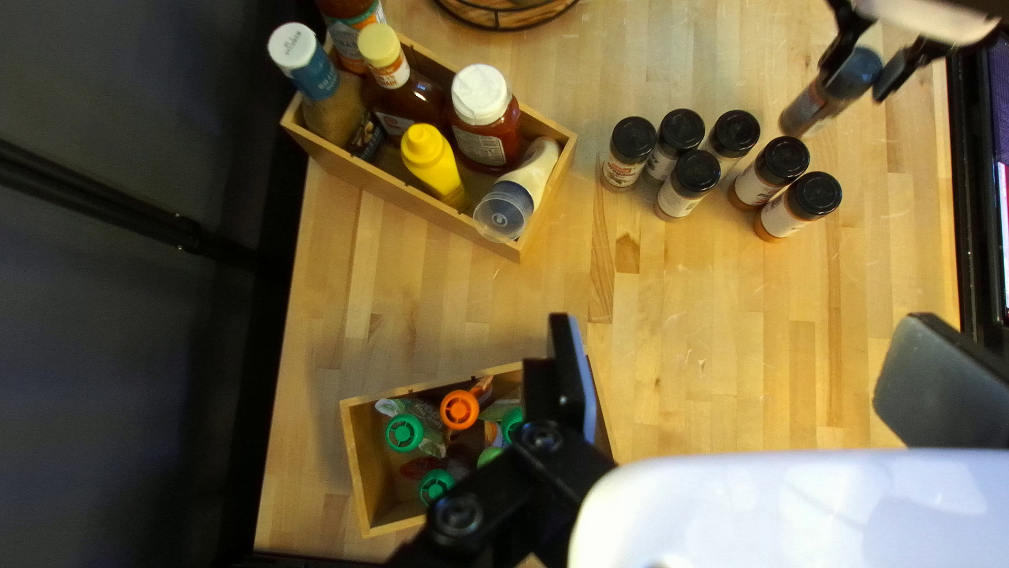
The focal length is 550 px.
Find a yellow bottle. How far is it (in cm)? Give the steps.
Position in the image: (425, 149)
Edge pixels: (421, 180), (452, 154)
Apparent size = √((452 − 421)² + (180 − 154)²) = 40 px
Real size ≈ 3.9 cm
Depth = focal length × real size ÷ apparent size = 550 × 3.9 ÷ 40 = 53.6 cm
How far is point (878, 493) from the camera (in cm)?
7.5
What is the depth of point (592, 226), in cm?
65.2
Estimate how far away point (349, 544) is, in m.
0.608
